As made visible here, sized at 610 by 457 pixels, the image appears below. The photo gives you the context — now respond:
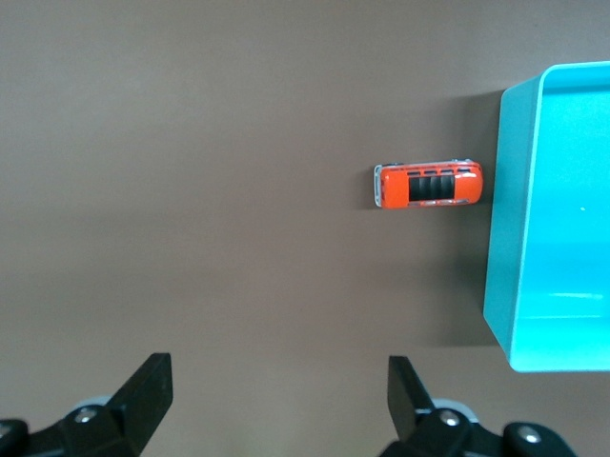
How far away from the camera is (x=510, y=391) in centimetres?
53.3

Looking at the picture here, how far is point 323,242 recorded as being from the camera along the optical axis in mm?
487

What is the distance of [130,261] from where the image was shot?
0.508 meters

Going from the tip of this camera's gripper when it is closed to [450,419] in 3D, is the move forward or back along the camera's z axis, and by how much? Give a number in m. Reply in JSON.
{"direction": "back", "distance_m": 0.062}

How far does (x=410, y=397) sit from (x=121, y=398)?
0.300 feet

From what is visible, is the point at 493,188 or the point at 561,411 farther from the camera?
the point at 561,411

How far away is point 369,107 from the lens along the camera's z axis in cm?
44.1

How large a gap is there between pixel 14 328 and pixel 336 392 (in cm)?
49.0

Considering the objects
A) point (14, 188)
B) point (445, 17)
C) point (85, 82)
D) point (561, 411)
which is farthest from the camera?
point (561, 411)

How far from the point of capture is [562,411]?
53.8 cm

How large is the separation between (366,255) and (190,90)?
0.303m

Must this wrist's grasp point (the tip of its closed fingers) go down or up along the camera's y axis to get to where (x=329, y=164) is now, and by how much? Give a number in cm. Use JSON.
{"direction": "up", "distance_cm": 14.2}

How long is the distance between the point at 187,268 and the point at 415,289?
312 mm

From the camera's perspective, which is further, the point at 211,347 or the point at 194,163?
the point at 211,347

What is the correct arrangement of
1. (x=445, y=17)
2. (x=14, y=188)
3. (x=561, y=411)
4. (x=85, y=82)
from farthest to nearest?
(x=561, y=411)
(x=14, y=188)
(x=85, y=82)
(x=445, y=17)

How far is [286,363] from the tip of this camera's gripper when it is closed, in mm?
398

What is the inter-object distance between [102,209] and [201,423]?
0.358m

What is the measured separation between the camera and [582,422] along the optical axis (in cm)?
54.1

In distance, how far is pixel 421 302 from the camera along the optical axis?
0.503 metres

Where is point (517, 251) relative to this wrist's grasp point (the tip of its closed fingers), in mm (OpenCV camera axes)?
(232, -37, 222)

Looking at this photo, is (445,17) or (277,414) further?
(277,414)

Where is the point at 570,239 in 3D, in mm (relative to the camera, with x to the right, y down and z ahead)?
(338, 12, 469)

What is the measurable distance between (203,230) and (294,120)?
0.186 metres

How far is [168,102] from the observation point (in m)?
0.450

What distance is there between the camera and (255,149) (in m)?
0.460

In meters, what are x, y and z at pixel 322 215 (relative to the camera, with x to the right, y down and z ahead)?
(0.020, -0.019, 0.478)

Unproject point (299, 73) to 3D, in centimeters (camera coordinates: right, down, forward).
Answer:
(-0.9, -18.5, 43.4)
